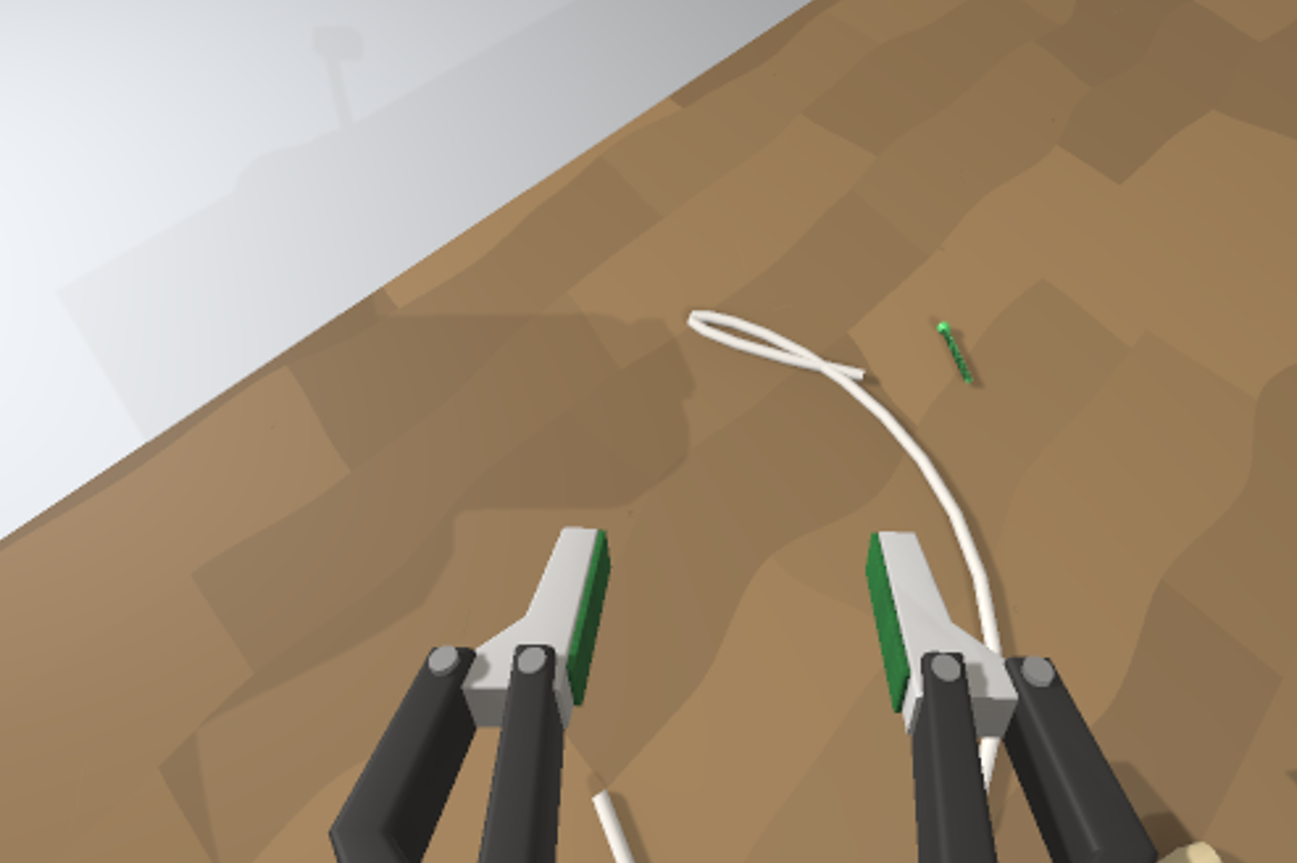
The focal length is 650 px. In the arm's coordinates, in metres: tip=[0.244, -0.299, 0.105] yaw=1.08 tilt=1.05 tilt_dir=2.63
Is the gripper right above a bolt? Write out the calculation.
Bolt: at (951, 343)
Going straight down, the gripper lands at: (731, 599)
Error right in the image ~ 0.085 m
Error up in the image ~ 0.094 m
Image right, in the arm's axes = (cos(yaw), sin(yaw)) = (cos(1.08), sin(1.08)) = (0.471, 0.882)
Image up, in the arm's axes = (-sin(yaw), cos(yaw)) = (-0.882, 0.471)
Move = error right * image right + error up * image up = 0.085 * (0.471, 0.882) + 0.094 * (-0.882, 0.471) = (-0.043, 0.119) m
Target = tip + move = (0.244, -0.299) + (-0.043, 0.119) = (0.201, -0.180) m
Length of the move = sqrt((-0.043)**2 + 0.119**2) = 0.127 m
Lined up (within 0.02 m)? 0.127 >= 0.02, so no
